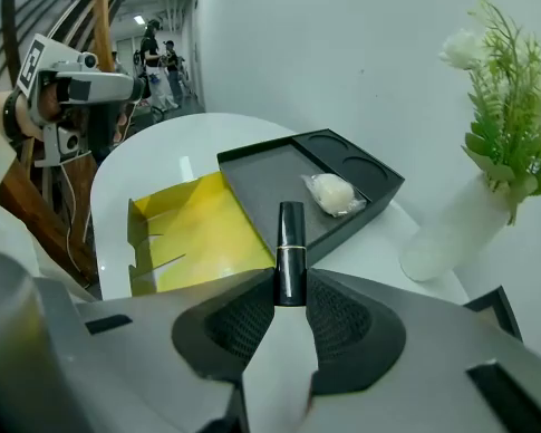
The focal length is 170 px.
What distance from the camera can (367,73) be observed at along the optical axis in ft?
0.784

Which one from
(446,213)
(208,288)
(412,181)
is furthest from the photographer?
(412,181)

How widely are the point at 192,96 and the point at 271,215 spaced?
389.7 cm

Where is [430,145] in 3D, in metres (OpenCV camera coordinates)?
(0.284, -0.118, 0.204)

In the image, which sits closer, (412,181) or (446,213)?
(446,213)

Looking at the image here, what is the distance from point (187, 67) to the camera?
2395 millimetres

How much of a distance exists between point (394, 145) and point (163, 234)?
455 mm

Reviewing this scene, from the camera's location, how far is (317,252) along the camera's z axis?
192 millimetres

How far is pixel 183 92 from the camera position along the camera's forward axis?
2.637 meters

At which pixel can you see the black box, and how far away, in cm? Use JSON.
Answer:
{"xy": [272, 175], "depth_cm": 24.8}

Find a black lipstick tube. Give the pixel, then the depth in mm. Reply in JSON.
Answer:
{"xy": [290, 246], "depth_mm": 123}

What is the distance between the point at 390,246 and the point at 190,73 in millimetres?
4043

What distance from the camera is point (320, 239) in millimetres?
167

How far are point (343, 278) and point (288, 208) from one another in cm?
6.5

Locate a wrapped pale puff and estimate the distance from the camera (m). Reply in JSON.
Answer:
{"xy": [332, 193], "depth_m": 0.178}

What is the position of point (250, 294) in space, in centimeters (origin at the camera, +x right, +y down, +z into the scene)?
(-1.1, 4.2, 9.1)

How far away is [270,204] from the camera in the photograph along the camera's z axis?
0.214m

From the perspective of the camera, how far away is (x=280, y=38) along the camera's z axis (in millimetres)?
399

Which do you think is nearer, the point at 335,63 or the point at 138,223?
the point at 138,223

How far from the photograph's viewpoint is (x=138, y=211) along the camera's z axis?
0.240m
